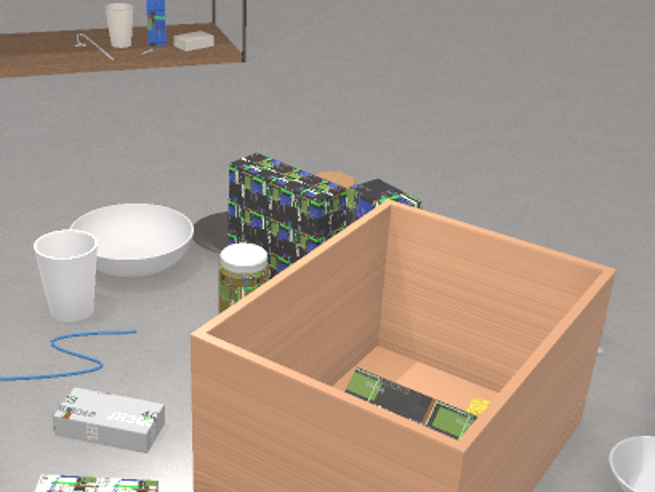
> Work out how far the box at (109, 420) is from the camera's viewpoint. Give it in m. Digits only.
1.13
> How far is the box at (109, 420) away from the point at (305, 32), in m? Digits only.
1.78
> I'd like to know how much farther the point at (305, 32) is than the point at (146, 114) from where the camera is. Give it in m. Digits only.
0.61
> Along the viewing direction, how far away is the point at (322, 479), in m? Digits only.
0.94
